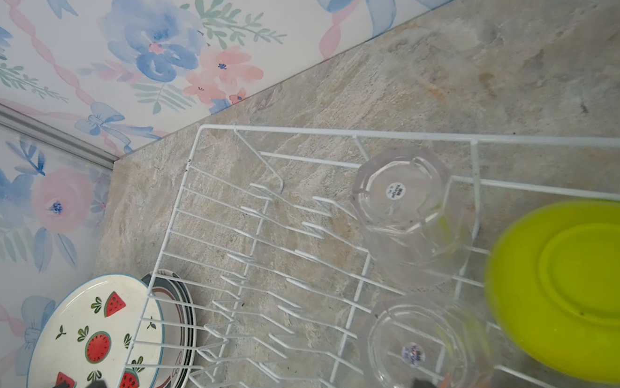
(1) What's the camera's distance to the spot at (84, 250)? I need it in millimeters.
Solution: The camera is 662 mm from the spot at (84, 250).
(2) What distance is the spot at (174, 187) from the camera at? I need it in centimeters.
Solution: Estimated at 56 cm.
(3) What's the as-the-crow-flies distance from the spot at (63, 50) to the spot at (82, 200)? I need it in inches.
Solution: The distance is about 14 in.
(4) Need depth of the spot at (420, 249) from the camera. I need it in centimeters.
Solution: Close to 24 cm.
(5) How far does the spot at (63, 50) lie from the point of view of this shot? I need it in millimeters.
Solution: I'd say 447 mm.
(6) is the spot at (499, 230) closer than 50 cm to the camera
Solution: Yes
